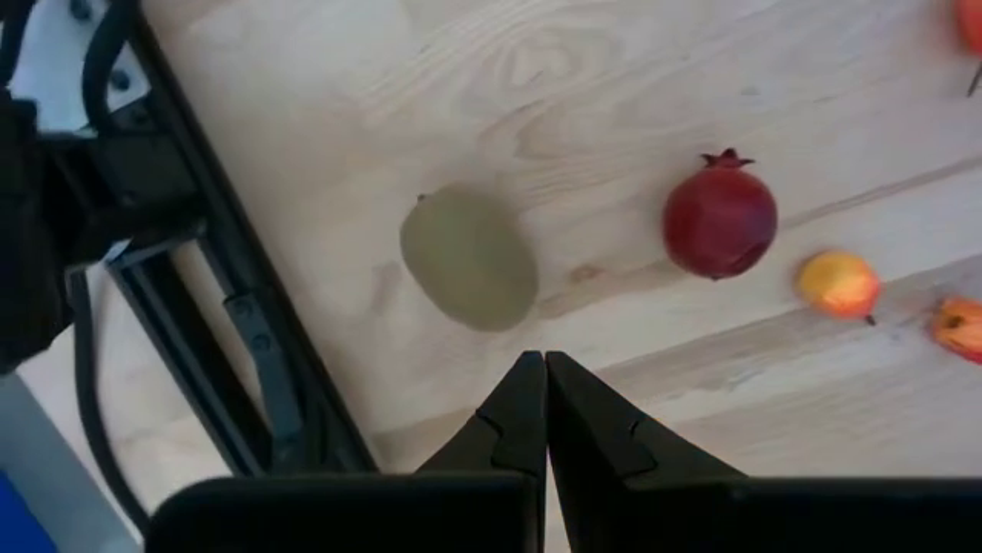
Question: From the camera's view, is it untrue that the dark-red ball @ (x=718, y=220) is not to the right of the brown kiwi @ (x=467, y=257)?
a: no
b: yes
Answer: b

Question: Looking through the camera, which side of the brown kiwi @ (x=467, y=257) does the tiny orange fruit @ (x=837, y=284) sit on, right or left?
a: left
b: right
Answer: b

